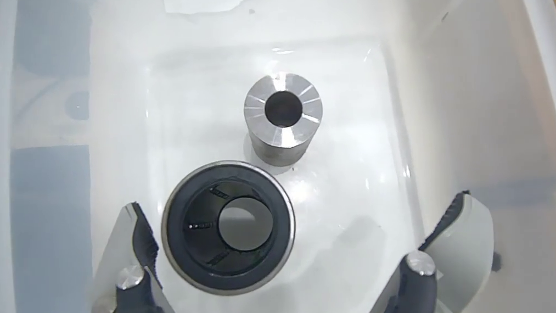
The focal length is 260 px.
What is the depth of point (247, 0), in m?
0.141
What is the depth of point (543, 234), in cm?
9.1
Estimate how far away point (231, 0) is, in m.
0.140
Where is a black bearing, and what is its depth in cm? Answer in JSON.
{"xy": [199, 253], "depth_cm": 10.5}
